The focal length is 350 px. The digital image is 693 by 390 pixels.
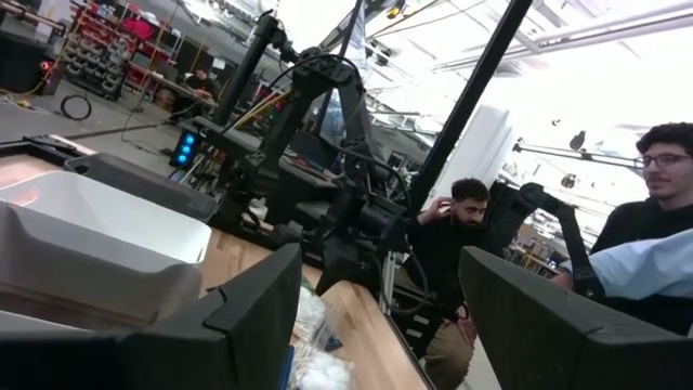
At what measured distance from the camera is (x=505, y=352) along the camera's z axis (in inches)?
3.17

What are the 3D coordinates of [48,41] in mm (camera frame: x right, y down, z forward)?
(-2897, -1504, 3339)

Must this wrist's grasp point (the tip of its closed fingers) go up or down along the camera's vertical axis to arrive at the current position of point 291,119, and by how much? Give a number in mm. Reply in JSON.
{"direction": "up", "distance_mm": 165}

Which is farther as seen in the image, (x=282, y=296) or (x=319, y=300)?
(x=319, y=300)

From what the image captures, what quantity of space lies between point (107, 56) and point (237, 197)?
13.642 ft

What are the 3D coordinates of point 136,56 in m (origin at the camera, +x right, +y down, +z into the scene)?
(-2.386, -1.586, 3.899)

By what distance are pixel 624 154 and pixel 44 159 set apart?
4.382 meters

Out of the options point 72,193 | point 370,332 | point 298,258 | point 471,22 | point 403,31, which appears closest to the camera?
point 298,258

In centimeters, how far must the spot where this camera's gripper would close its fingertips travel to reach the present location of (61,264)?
36.1

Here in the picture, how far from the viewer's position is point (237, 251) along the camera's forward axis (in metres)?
0.549

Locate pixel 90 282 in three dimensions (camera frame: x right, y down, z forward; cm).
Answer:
(-24.6, 8.0, 32.9)

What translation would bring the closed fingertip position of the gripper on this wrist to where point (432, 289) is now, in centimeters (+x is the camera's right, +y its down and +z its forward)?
(21.2, 22.6, 82.7)

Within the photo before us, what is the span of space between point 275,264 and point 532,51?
3788 millimetres

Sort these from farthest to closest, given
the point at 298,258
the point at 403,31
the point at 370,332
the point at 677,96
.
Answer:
the point at 403,31, the point at 677,96, the point at 370,332, the point at 298,258

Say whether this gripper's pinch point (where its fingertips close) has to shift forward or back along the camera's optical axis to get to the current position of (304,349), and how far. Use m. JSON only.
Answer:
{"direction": "forward", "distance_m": 0.285}

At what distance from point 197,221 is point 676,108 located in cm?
389.8

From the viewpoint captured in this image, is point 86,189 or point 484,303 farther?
point 86,189

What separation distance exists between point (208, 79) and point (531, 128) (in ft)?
12.305

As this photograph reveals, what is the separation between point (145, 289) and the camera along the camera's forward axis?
1.165 ft

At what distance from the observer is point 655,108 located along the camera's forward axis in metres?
3.076

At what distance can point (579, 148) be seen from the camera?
3765 millimetres

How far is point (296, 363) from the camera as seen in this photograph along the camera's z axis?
0.373m

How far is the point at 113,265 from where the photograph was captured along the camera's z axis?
35.2 centimetres

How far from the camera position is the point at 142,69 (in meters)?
3.910

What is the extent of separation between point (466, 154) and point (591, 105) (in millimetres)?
1412

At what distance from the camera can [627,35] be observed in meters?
2.503
